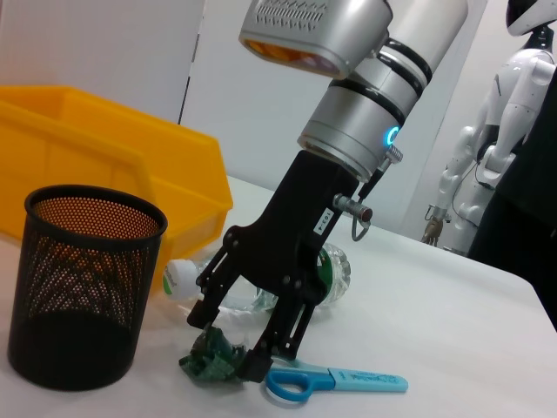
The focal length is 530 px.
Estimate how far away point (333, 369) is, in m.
0.41
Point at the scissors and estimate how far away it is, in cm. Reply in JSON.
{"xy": [308, 378], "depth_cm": 38.7}
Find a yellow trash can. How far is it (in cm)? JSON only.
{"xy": [64, 135], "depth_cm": 42.5}
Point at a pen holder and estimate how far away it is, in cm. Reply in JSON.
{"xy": [91, 239], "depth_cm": 28.8}
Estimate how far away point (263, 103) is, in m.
0.86
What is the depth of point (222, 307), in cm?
46.7
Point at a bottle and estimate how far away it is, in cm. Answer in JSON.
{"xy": [244, 296], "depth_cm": 49.8}
